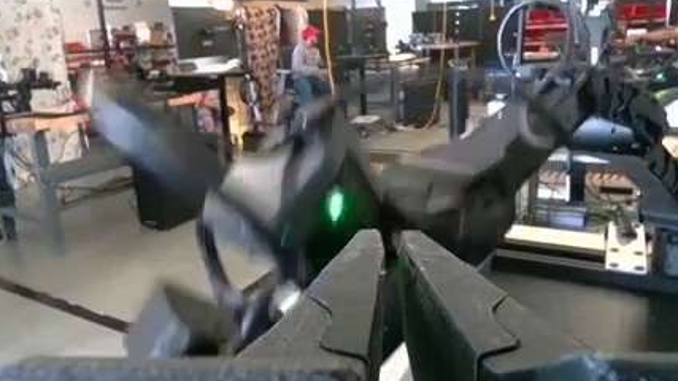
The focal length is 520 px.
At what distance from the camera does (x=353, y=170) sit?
0.790ft

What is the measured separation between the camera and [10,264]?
304.6cm

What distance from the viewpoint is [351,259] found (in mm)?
89

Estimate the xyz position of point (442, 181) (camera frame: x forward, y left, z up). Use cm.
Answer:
(29.5, -5.9, 0.5)

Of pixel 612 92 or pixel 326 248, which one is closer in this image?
pixel 326 248

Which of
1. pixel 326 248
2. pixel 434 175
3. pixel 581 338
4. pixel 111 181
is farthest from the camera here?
pixel 111 181

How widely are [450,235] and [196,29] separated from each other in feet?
14.003

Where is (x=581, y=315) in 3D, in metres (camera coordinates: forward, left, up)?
(0.613, -0.290, -0.148)

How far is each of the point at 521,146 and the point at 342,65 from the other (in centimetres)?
472.9

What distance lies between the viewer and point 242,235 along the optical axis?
8.85 inches

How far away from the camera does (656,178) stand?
545 millimetres

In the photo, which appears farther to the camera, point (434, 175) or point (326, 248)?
point (434, 175)

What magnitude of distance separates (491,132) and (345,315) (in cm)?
31.3

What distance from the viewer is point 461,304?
0.237ft

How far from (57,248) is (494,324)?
3.636m

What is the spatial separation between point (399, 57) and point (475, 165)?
468.6 centimetres

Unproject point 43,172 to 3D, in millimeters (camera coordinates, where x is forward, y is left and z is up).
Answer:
(3109, 1780, 112)

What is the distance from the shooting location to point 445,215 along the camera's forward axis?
275 millimetres

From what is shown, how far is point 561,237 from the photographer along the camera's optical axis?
81.9cm

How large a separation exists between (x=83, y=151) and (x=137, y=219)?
0.616 metres

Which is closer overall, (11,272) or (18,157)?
(11,272)

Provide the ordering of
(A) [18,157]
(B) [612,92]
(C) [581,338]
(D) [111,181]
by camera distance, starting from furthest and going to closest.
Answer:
(D) [111,181] → (A) [18,157] → (C) [581,338] → (B) [612,92]

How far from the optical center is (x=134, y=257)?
3.023 metres
